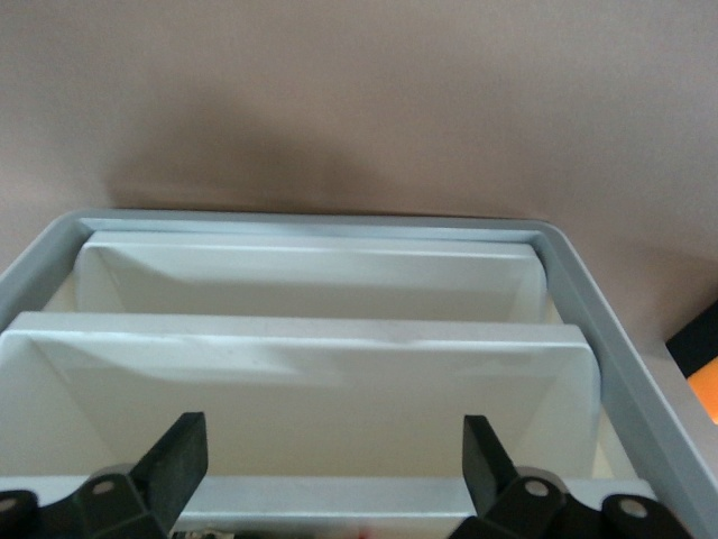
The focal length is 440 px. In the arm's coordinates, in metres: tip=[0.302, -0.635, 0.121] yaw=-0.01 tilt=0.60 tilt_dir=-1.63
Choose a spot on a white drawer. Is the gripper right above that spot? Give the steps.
White drawer: at (303, 382)
Spot straight below the gripper: (335, 438)
Gap right in the picture: about -0.019 m
Gap up in the picture: about -0.017 m (as if seen from straight overhead; perspective puts the point's pixel above the landing spot)
Picture right, in the arm's axes = (cos(yaw), sin(yaw)) = (cos(-0.01), sin(-0.01)) = (1.000, -0.010)
Picture up, in the arm's axes = (-sin(yaw), cos(yaw)) = (0.010, 1.000)
Move = gap right * picture right + gap up * picture up = -0.019 * (1.000, -0.010) + (-0.017) * (0.010, 1.000) = (-0.019, -0.017) m
New position = tip + move = (0.302, -0.635) + (-0.019, -0.017) = (0.283, -0.652) m
Length of the move = sqrt((-0.019)^2 + (-0.017)^2) = 0.025 m
Lined up (within 0.02 m)? 0.025 >= 0.02, so no
